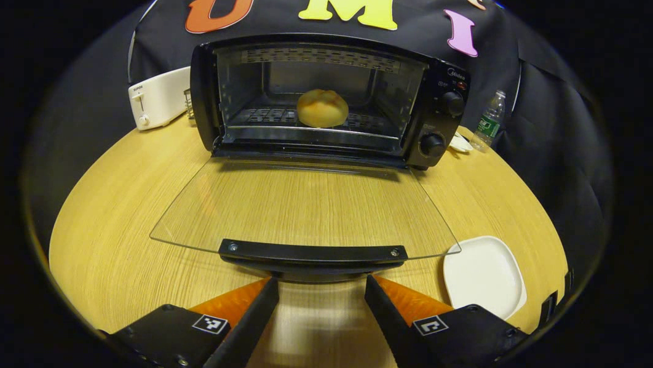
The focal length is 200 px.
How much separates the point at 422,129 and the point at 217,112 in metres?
0.236

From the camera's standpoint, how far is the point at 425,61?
139mm

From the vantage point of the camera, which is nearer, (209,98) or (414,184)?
(209,98)

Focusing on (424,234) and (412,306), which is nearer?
(412,306)

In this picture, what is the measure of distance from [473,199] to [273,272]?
0.892 feet

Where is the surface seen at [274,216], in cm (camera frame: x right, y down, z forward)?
(-4.8, 3.4, 17.6)

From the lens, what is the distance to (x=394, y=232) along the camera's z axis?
0.569ft

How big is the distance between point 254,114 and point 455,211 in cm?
30.9

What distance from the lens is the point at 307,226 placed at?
171 mm

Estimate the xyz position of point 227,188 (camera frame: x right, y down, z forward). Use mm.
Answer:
(-110, 4, 199)

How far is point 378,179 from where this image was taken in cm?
23.3

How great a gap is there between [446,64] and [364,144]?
14.3cm

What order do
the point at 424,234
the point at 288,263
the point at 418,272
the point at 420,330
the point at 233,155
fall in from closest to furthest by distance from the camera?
the point at 420,330 < the point at 288,263 < the point at 418,272 < the point at 424,234 < the point at 233,155

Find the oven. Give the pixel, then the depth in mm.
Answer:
[434, 117], 177 mm

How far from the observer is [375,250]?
0.126 m

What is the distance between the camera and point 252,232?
0.159 m

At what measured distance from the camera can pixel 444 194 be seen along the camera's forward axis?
225 mm

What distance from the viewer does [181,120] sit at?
35.2 centimetres

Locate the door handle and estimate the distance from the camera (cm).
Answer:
(313, 253), 12.0 cm
